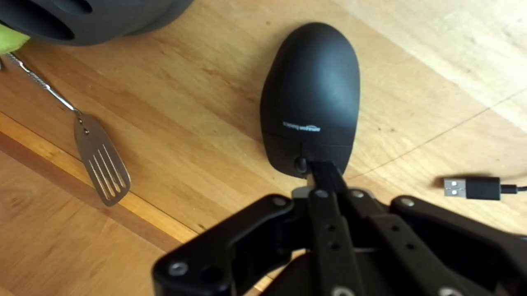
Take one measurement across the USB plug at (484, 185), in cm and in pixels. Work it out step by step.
Real size ≈ 1.4 cm
Opposite edges: (484, 200), (485, 177)
Size in pixels = sqrt((485 - 484)^2 + (200 - 177)^2) = 23 px
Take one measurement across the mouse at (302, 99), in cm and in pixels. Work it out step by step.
Real size ≈ 5.7 cm
Opposite edges: (261, 95), (359, 105)
Size in pixels = sqrt((359 - 261)^2 + (105 - 95)^2) = 99 px
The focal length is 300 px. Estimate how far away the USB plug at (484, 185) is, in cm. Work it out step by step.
Depth = focal length * real size / size in pixels = 300 * 1.4 / 23 = 18.3 cm
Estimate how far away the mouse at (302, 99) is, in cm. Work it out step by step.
Depth = focal length * real size / size in pixels = 300 * 5.7 / 99 = 17.3 cm
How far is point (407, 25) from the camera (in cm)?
15.7
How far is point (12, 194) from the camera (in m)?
0.323
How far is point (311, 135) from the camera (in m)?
0.177
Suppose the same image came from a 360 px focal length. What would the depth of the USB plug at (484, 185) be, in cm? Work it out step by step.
Depth = focal length * real size / size in pixels = 360 * 1.4 / 23 = 21.9 cm
